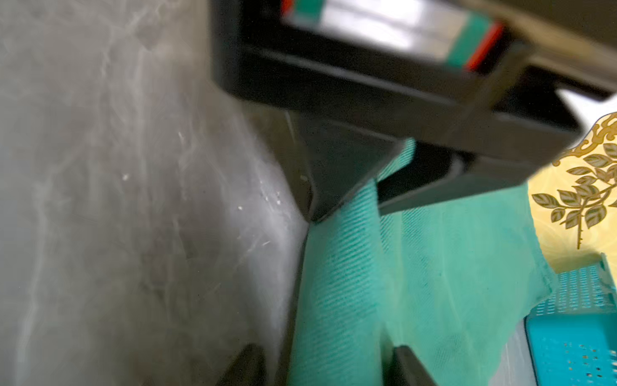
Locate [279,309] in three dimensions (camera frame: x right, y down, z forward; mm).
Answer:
(-11, 42, 108)

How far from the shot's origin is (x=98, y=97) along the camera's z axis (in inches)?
3.13

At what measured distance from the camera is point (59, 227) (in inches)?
2.73

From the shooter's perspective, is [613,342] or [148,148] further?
[613,342]

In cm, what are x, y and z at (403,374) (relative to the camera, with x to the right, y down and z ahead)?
(2.6, 4.7, 7.6)

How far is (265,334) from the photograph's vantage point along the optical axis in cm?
10.2

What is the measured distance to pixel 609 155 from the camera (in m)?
0.437

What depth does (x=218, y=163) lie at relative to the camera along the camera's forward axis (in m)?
0.101

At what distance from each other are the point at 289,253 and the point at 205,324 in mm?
40

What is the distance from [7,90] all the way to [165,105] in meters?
0.034

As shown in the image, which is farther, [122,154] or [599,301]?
[599,301]

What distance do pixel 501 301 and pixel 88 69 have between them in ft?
1.035

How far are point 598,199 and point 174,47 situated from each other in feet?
2.149

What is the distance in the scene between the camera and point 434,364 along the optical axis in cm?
15.6

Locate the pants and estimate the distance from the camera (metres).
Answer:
(337, 316), 0.085 metres

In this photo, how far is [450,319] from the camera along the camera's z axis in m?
0.175

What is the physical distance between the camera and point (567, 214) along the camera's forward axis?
49.6 cm

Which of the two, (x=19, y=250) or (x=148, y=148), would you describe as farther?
(x=148, y=148)
